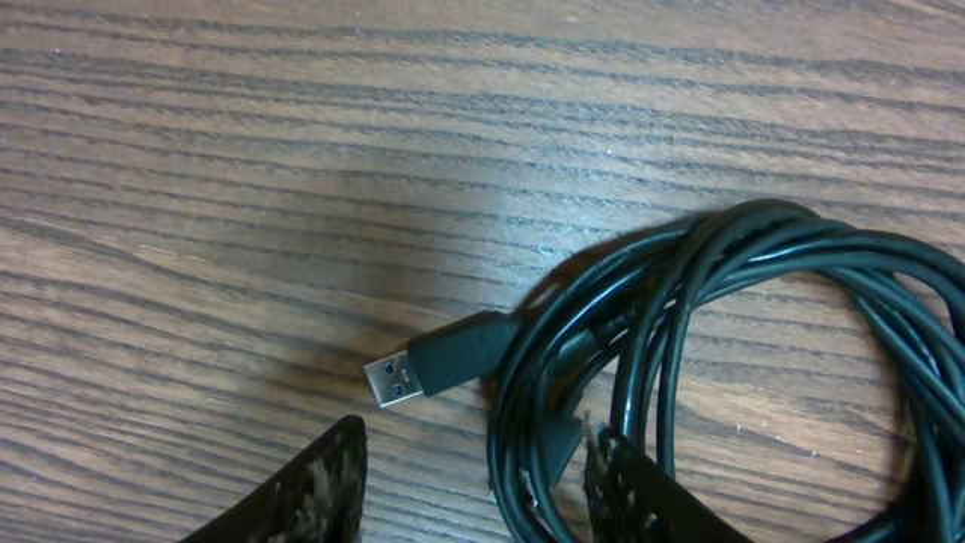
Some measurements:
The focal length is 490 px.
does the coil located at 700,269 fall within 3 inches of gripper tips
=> yep
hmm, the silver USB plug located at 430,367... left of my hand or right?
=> left
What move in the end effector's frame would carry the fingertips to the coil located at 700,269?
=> right: 0.052 metres, up: 0.022 metres, forward: 0.033 metres
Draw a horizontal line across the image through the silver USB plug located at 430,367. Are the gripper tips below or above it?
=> below
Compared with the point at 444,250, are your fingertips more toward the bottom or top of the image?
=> bottom
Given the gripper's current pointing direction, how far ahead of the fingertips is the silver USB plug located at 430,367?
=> 0.029 metres
